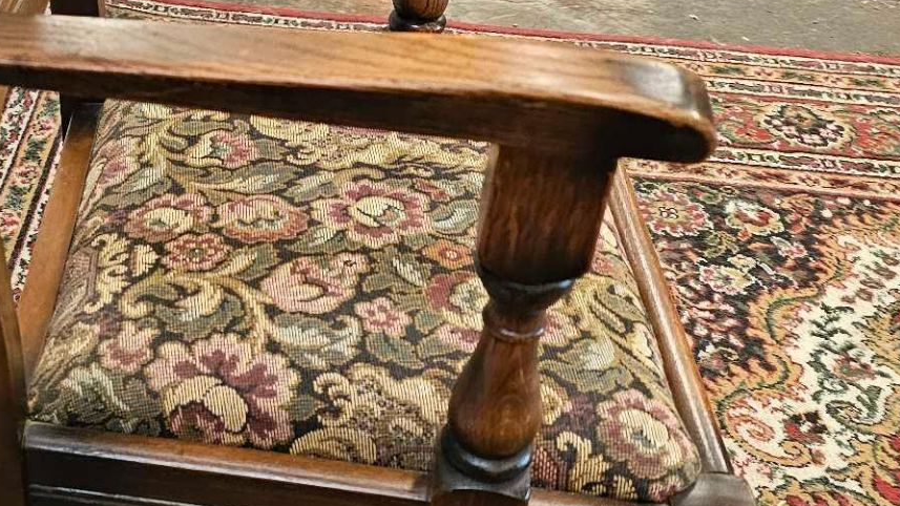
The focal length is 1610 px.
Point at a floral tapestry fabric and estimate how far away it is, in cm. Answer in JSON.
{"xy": [328, 303], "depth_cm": 102.9}
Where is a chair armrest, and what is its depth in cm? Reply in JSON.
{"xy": [286, 69], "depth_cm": 81.3}
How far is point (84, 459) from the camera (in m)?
0.973
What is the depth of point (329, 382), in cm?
97.7
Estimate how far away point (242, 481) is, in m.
0.957
